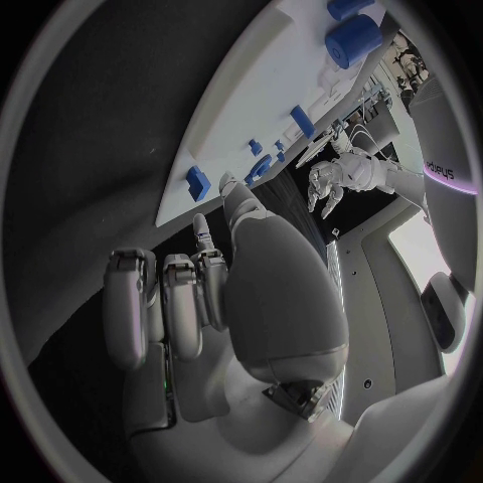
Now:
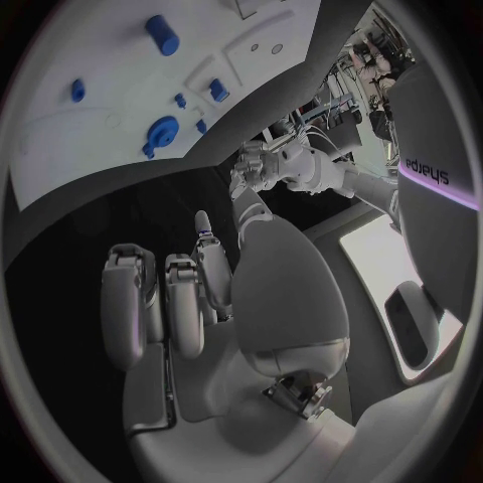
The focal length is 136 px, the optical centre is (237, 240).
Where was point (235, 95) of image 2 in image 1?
hidden
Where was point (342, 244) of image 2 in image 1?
[390, 239]
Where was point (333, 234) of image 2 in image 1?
[381, 231]
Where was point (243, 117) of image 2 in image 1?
[301, 139]
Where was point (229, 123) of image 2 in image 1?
[293, 146]
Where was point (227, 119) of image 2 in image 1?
[293, 144]
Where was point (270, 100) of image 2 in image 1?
[322, 122]
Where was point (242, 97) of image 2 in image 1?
hidden
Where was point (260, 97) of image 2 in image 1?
[316, 123]
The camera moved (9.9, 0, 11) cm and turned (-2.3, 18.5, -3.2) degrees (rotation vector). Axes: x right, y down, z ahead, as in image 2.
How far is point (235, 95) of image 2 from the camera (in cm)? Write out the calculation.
Match in image 1: hidden, so can't triangulate
Depth ≈ 22.2 cm
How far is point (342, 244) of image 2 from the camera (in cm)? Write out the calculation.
Match in image 1: (390, 239)
Lens distortion: too large to triangulate
Depth ≈ 200.8 cm
